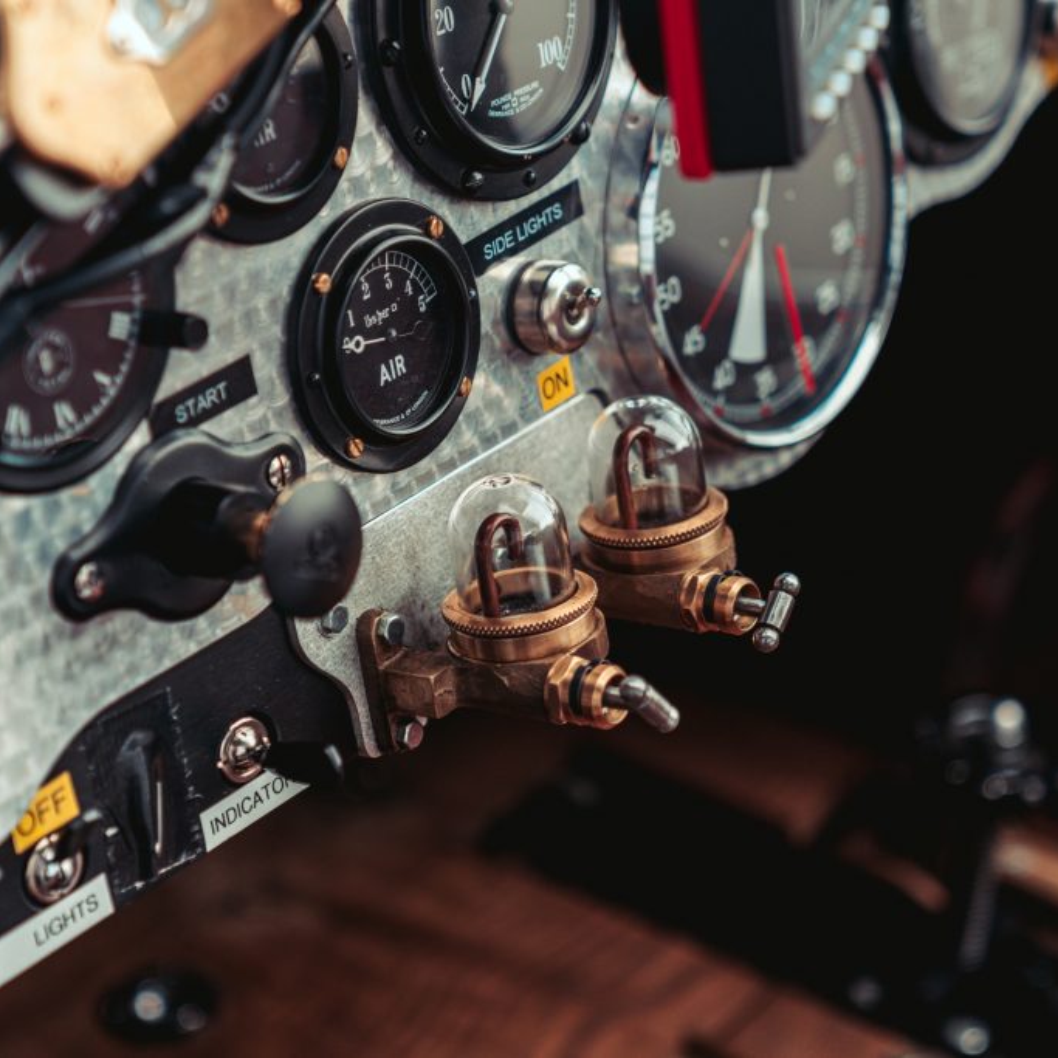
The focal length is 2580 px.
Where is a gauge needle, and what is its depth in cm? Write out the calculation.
Position in the image: (753, 288)
Endpoints: (747, 361), (764, 171)
Size in the image = sqrt((764 - 747)^2 + (361 - 171)^2) = 191 px
Actual size ≈ 5.4 cm
Depth = focal length * actual size / size in the image = 2580 * 5.4 / 191 = 72.9 cm
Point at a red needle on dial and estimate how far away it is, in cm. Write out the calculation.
Position in the image: (795, 322)
Endpoints: (778, 245), (812, 395)
Size in the image = sqrt((812 - 778)^2 + (395 - 245)^2) = 154 px
Actual size ≈ 4.4 cm
Depth = focal length * actual size / size in the image = 2580 * 4.4 / 154 = 73.7 cm
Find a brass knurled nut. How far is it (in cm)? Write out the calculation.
Position in the image: (524, 626)
Endpoints: (448, 642), (601, 617)
Size in the image = sqrt((601 - 448)^2 + (642 - 617)^2) = 155 px
Actual size ≈ 3.5 cm
Depth = focal length * actual size / size in the image = 2580 * 3.5 / 155 = 58.3 cm
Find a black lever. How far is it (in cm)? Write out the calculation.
Position in the image: (212, 532)
Endpoints: (56, 564), (358, 513)
Size in the image = sqrt((358 - 56)^2 + (564 - 513)^2) = 306 px
Actual size ≈ 6.6 cm
Depth = focal length * actual size / size in the image = 2580 * 6.6 / 306 = 55.6 cm
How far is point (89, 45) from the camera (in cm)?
47.1
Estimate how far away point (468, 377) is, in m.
0.630
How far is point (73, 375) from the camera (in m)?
0.547
